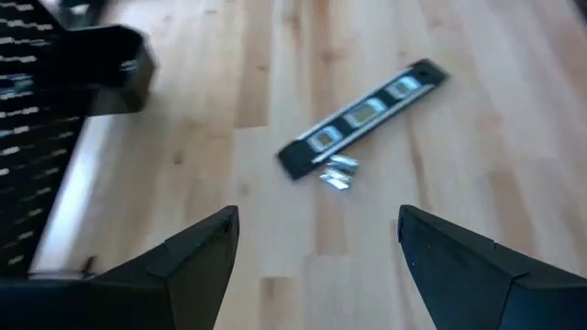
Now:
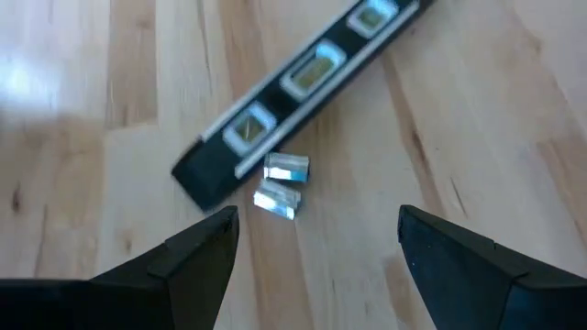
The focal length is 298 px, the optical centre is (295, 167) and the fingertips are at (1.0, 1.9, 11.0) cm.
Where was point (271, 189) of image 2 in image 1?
[334, 173]
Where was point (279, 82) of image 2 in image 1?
[344, 116]
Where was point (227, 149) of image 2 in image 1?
[310, 147]
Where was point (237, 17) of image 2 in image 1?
[321, 74]
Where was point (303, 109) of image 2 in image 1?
[356, 133]
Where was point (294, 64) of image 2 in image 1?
[355, 107]
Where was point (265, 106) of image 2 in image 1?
[335, 128]
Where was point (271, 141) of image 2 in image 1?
[335, 147]
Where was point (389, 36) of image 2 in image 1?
[412, 100]
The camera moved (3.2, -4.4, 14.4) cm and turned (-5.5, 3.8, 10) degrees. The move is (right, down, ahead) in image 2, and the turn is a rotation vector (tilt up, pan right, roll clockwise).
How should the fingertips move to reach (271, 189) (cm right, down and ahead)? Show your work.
Match in image 1: (334, 173)
Lens distortion: small
Corrected for the turn = (334, 173) rotated by (5.5, -3.8, -10) degrees = (312, 139)
Disparity in y = 139 - 189 = -50 px
Pixels from centre = 139 - 167 = -28 px
Depth = (focal length · move down - pixels from centre · move ahead) / disparity = (298 · (-4.4) - (-28) · 14.4) / (-50) = (-1311.2 - (-403.2)) / (-50) = -908 / (-50) = 18.2 cm
Right of the camera = (x - centre x) · depth / focal length = (271 - 295) · 18.2 / 298 = -1.5 cm
Down from the camera = (y - centre y) · depth / focal length = (189 - 167) · 18.2 / 298 = 1.3 cm
From the fingertips = (right, down, depth) - fingertips = (-1.5, 1.3, 18.2) - (1.0, 1.9, 11.0) = (-2.5, -0.6, 7.2) cm
Between the fingers? no
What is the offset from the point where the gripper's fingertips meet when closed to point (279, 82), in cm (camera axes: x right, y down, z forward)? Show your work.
Match in image 1: (344, 116)
Lens distortion: small
Corrected for the turn = (344, 116) rotated by (5.5, -3.8, -10) degrees = (313, 80)
Disparity in x = 313 - 279 = 34 px
Pixels from centre = 313 - 295 = 18 px
Depth = (focal length · move right - pixels from centre · move ahead) / disparity = (298 · 3.2 - 18 · 14.4) / 34 = (953.6 - 259.2) / 34 = 694.4 / 34 = 20.4 cm
Right of the camera = (x - centre x) · depth / focal length = (279 - 295) · 20.4 / 298 = -1.1 cm
Down from the camera = (y - centre y) · depth / focal length = (82 - 167) · 20.4 / 298 = -5.8 cm
From the fingertips = (right, down, depth) - fingertips = (-1.1, -5.8, 20.4) - (1.0, 1.9, 11.0) = (-2.1, -7.7, 9.4) cm
Between the fingers? no
